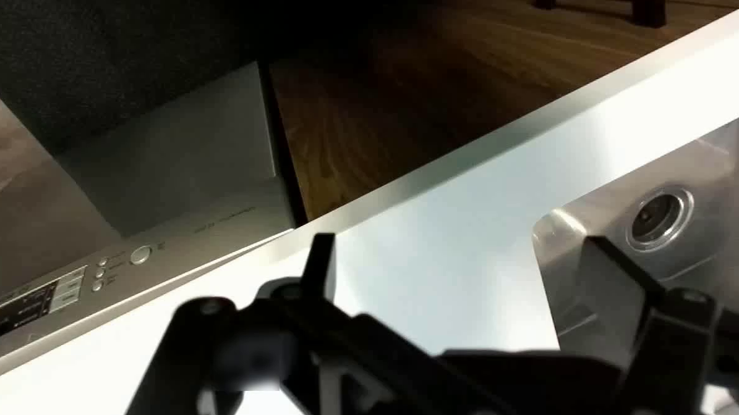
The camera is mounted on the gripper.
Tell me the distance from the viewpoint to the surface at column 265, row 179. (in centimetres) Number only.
48.6
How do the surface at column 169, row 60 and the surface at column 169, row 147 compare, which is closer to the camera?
surface at column 169, row 147
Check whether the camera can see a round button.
Yes
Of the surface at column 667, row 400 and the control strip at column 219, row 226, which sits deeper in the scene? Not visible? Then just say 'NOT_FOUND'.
control strip at column 219, row 226
